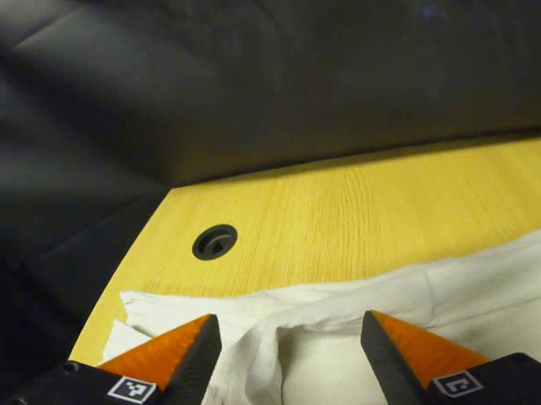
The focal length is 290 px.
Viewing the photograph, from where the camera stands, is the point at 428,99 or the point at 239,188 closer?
the point at 428,99

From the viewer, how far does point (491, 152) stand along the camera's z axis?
254 millimetres

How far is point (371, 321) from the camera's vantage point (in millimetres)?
128

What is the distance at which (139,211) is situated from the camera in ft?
1.330

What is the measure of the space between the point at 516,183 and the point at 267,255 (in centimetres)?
26.8

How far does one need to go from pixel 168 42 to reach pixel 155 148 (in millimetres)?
158

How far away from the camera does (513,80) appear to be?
7.41 inches

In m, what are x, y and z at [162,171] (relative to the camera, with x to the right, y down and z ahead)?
(-0.152, -0.049, 0.376)

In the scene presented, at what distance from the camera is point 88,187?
361 millimetres

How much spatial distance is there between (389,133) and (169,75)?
0.247 meters

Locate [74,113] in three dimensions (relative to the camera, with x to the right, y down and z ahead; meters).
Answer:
(-0.263, -0.132, 0.295)

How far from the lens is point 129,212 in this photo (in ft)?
1.314

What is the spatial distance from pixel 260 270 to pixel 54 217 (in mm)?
371

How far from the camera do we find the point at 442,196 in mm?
236

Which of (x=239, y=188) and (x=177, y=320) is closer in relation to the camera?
(x=177, y=320)

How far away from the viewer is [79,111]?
0.966ft

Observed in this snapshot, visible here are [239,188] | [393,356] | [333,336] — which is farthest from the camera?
[239,188]
